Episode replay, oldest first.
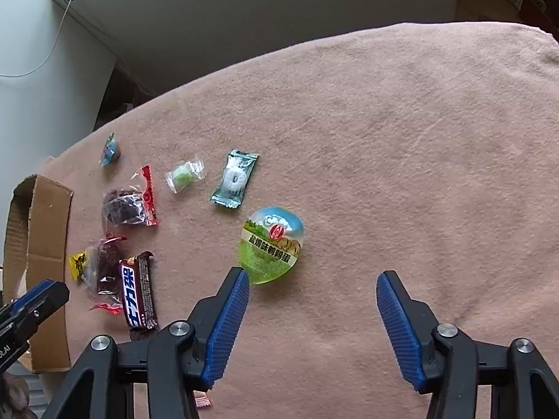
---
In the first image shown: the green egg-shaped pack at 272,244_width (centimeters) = 4
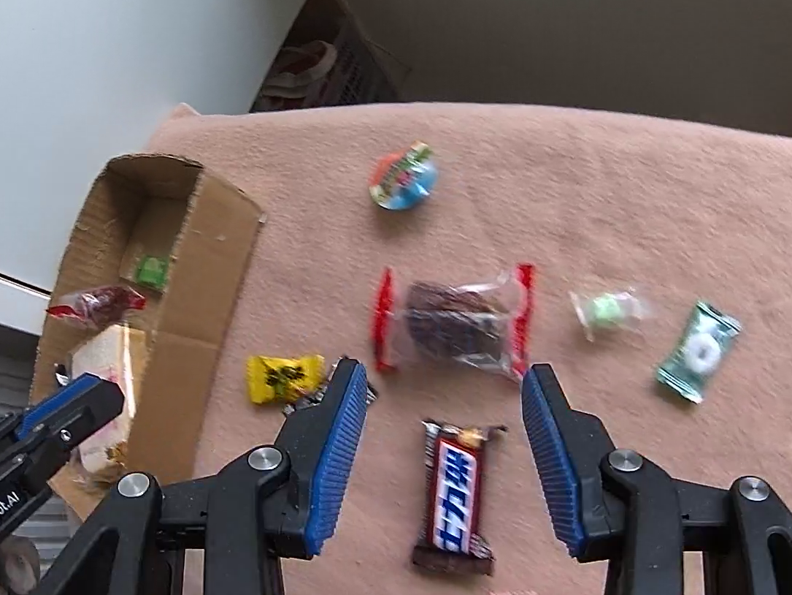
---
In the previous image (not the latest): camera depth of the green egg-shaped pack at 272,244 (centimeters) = 17
